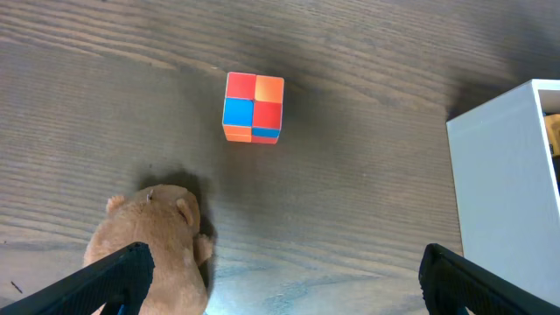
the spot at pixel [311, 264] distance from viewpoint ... 27.0 centimeters
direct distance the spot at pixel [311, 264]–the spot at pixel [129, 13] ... 32.2 centimeters
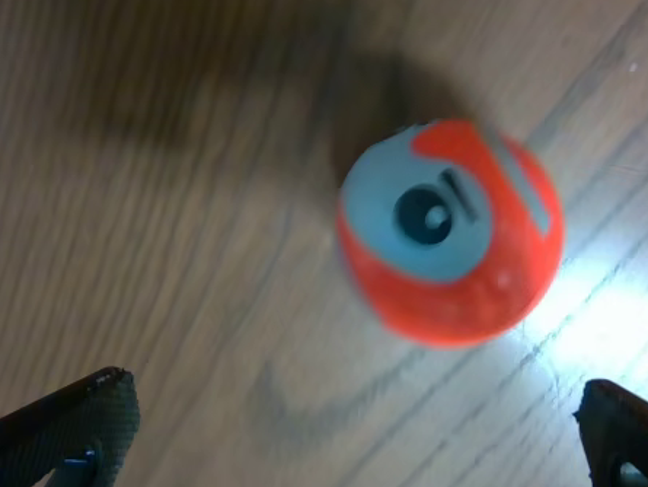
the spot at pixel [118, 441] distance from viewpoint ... 9.5 centimeters
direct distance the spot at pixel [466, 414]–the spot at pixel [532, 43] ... 13.1 centimeters
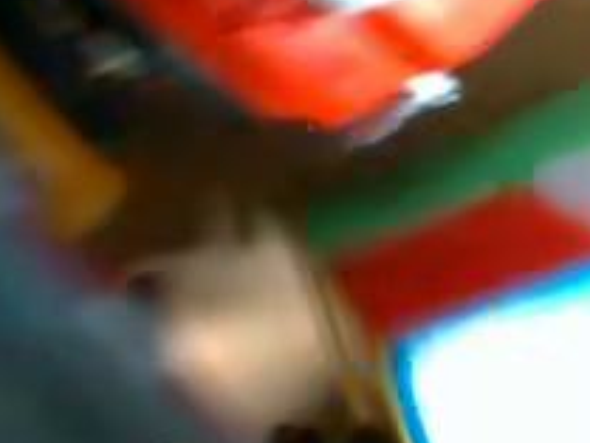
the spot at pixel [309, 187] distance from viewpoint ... 12.8 centimeters
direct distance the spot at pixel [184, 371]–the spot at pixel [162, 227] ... 2.1 centimeters
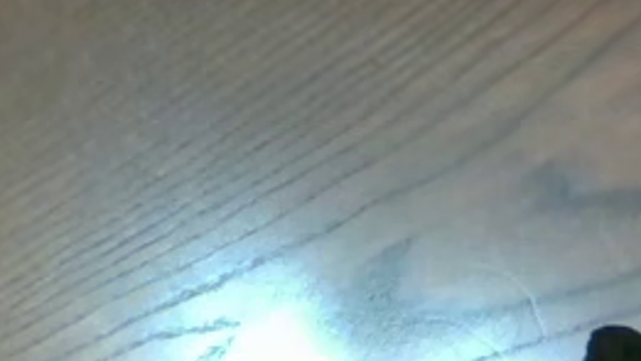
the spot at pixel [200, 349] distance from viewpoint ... 31.8 centimeters
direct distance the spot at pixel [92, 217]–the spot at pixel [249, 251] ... 6.2 centimeters
